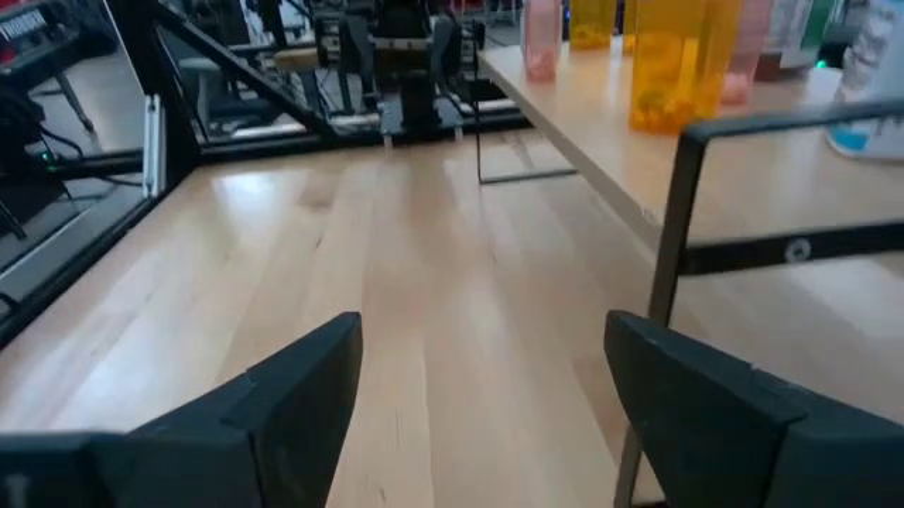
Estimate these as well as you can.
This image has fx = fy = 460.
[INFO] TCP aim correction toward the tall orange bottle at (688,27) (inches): right by 3.3, up by 3.0
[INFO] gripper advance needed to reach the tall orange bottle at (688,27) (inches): 4.3
